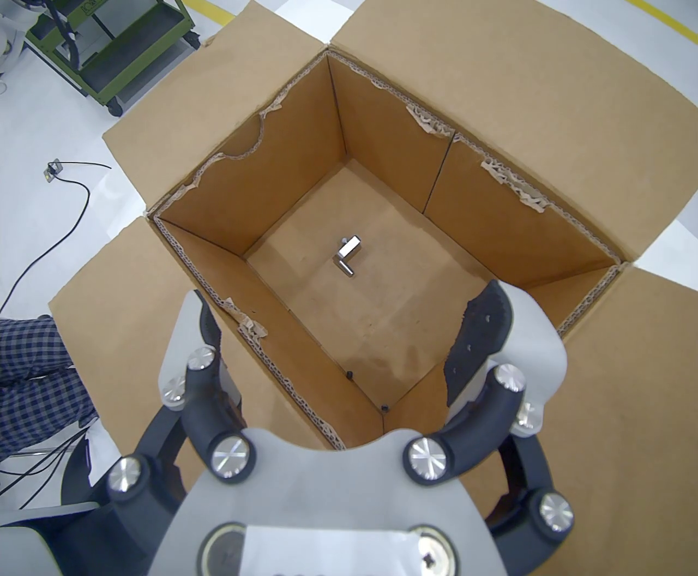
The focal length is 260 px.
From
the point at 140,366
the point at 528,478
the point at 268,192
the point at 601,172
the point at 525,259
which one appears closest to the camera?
the point at 528,478

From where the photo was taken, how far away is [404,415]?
0.259 metres

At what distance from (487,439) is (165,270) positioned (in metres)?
0.243

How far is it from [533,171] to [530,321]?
15.0cm

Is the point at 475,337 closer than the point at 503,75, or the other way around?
the point at 475,337

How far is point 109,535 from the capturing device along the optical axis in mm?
462

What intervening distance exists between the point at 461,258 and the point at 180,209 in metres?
0.323

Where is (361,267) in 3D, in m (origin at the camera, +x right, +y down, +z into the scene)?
(0.027, -0.013, 0.349)

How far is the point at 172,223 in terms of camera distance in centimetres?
25.6

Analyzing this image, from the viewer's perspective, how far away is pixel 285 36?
0.245 m

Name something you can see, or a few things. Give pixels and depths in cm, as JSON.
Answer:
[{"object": "open box", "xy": [283, 181], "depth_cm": 32.8}]

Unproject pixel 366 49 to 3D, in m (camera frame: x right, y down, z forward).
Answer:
(0.023, -0.201, 0.220)

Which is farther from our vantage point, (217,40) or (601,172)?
(217,40)

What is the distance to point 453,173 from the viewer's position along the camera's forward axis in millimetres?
236

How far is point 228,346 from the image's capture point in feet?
0.631

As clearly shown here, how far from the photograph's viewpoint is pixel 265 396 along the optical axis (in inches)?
7.11

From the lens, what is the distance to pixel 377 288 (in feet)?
1.117

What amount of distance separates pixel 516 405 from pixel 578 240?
0.599 ft
